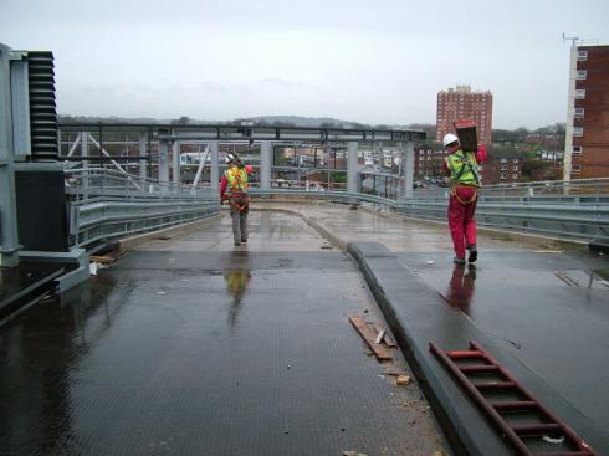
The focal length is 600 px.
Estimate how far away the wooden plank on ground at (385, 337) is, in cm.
475.6
